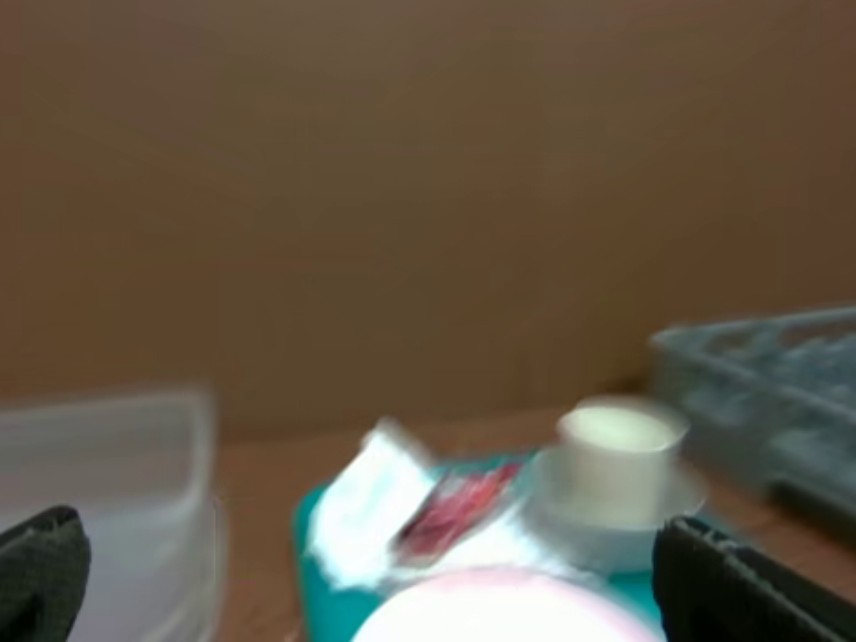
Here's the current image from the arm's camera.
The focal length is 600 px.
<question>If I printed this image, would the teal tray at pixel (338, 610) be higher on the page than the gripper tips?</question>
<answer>no</answer>
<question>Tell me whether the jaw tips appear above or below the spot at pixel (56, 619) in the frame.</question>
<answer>above</answer>
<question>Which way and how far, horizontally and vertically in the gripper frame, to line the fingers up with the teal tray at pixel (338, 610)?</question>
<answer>left by 2.3 centimeters, down by 25.3 centimeters</answer>
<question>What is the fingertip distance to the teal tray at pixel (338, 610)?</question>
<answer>around 31.6 centimeters</answer>
